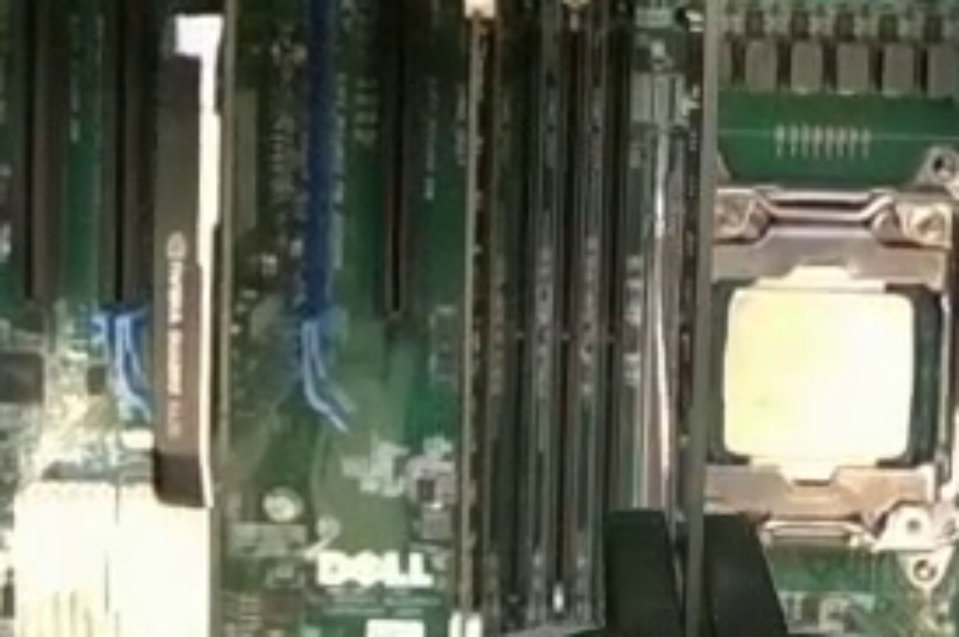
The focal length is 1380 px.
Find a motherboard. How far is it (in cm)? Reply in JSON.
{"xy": [379, 159], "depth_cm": 31.3}
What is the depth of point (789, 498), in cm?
31.4
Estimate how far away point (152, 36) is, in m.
0.309
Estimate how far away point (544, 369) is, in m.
0.313
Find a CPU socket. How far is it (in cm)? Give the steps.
Position in the image: (845, 292)
Opposite edges: (842, 543), (848, 189)
Span in pixels = √((848 - 842)² + (543 - 189)²) = 354 px
True span ≈ 8.1 cm
Distance = focal length · true span / span in pixels = 1380 · 8.1 / 354 = 31.6 cm
